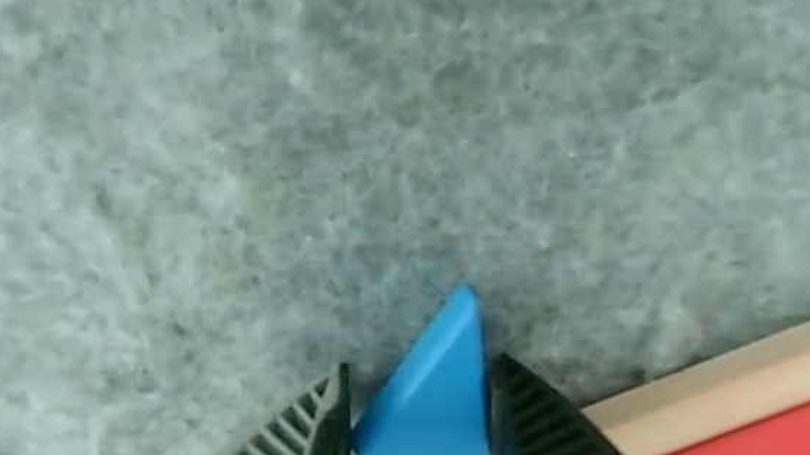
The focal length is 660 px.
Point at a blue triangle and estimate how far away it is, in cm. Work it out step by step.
Position in the image: (435, 415)
Endpoints: (363, 414), (486, 403)
Apparent size = √((486 − 363)² + (414 − 403)²) = 123 px
Physical size ≈ 2.1 cm
Distance = focal length × physical size / apparent size = 660 × 2.1 / 123 = 11.3 cm
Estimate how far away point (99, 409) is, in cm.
11.6
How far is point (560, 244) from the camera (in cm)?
10.9
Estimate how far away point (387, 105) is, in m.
0.102
